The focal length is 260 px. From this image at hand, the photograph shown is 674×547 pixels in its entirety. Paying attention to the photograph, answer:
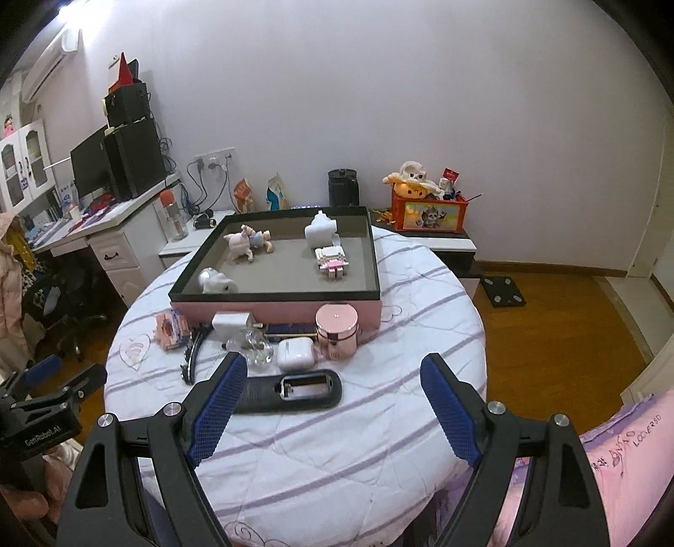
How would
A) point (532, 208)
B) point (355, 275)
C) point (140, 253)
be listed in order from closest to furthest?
1. point (355, 275)
2. point (140, 253)
3. point (532, 208)

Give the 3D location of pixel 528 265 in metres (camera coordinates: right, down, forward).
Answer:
(1.366, -0.161, 1.417)

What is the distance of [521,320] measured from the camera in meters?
1.155

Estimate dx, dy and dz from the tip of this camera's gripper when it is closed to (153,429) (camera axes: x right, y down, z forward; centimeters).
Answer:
(-5.5, 0.7, -7.3)

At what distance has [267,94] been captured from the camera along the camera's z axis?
3.003 ft

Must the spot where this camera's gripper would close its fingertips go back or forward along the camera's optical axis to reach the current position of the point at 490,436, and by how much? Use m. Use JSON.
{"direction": "back", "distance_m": 0.072}

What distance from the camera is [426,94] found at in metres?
0.872

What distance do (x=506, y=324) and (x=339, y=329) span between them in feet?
4.220

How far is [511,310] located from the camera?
121.4cm

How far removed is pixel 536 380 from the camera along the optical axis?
0.882m

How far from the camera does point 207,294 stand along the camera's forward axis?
29.7 centimetres

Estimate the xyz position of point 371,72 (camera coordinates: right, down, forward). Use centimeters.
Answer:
(17.5, -95.1, 83.2)

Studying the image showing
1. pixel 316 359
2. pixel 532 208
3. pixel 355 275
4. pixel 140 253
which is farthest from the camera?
pixel 532 208

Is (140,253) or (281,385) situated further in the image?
(140,253)

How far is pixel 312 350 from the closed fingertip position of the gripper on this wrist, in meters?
0.155

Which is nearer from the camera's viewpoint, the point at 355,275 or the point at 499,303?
the point at 355,275

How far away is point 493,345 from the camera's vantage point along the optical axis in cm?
106.2

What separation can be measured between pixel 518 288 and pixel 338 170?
130.3 centimetres

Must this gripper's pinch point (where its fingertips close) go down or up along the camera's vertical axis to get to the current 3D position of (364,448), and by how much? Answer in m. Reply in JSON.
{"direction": "down", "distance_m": 0.109}

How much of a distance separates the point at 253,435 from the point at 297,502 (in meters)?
0.080

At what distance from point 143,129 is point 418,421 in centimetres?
148.4

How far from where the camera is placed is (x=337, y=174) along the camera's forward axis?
1.083 m

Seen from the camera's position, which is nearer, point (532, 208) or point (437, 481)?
point (437, 481)

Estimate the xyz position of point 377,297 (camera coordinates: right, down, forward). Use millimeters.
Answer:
(50, 10, 284)

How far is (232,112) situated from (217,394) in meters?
1.328

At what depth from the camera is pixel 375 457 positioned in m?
0.196

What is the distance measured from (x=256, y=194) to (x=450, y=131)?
103.0cm
